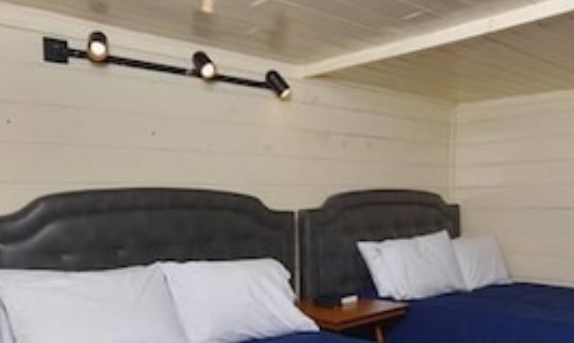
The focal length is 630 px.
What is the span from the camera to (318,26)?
3.06 meters

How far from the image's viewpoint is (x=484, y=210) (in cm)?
470

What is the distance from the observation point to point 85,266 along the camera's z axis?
9.37ft

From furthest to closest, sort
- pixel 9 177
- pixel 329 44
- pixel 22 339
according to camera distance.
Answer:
1. pixel 329 44
2. pixel 9 177
3. pixel 22 339

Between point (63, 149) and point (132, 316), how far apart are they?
91 centimetres

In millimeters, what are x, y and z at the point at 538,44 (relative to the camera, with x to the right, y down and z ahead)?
(1276, -632, 3219)

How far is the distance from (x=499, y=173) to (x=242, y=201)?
216 cm

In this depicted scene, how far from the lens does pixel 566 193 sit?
423cm

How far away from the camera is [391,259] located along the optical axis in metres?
3.80

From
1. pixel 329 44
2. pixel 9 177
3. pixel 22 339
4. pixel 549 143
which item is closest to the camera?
pixel 22 339

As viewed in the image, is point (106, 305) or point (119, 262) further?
point (119, 262)

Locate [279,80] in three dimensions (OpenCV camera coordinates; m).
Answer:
(-0.03, -0.49, 3.69)

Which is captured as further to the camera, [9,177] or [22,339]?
[9,177]

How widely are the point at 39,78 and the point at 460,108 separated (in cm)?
317

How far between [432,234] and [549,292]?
91 centimetres

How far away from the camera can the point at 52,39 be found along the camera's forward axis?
293 cm

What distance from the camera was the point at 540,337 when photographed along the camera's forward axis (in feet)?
9.42

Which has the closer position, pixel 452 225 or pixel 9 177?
pixel 9 177

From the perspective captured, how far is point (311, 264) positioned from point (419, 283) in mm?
675

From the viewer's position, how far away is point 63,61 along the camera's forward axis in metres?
2.95

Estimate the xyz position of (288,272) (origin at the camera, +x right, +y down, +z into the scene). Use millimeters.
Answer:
(11, 558, 3396)

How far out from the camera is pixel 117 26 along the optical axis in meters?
3.12

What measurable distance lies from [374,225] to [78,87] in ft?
6.64
